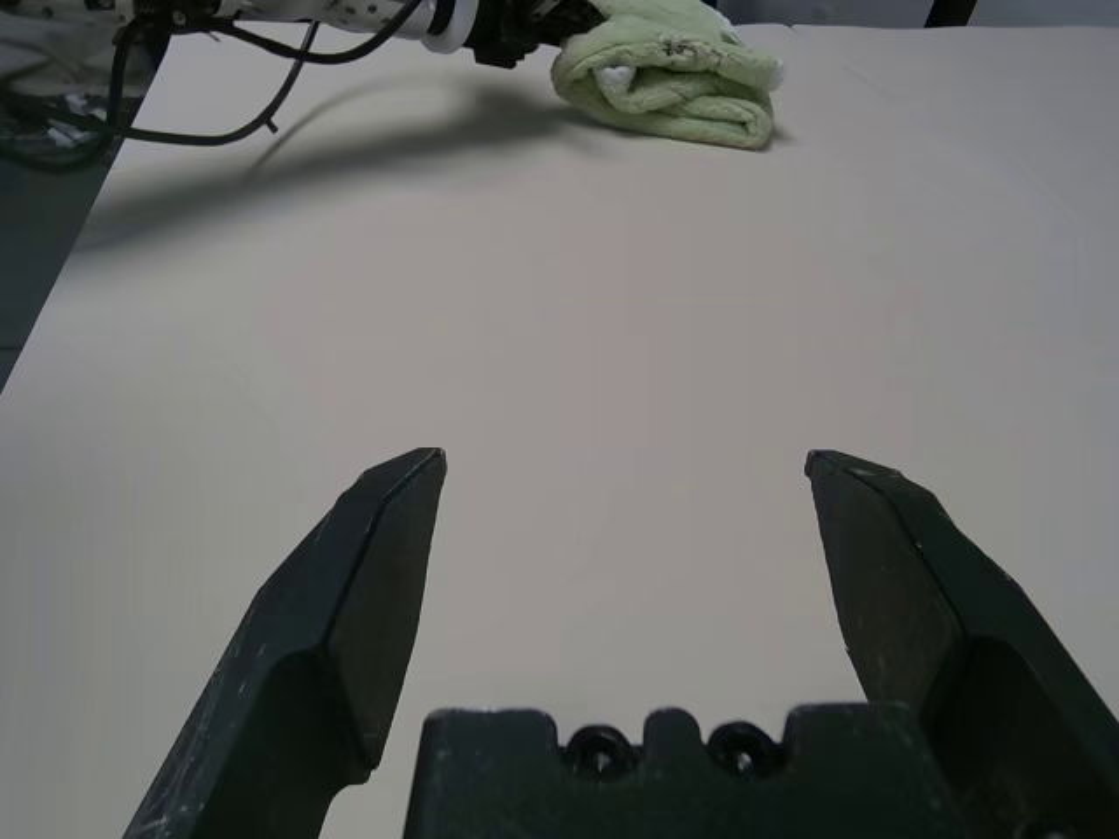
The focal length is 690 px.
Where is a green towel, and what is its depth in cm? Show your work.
Location: (667, 69)
Edges: (562, 51), (776, 83)
Size in the image = √((776 - 562)² + (83 - 51)²) = 216 px
Real size ≈ 15.1 cm
Depth = focal length · real size / size in the image = 690 · 15.1 / 216 = 48.2 cm
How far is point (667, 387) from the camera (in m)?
0.279
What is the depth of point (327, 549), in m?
0.089
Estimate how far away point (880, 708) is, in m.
0.065
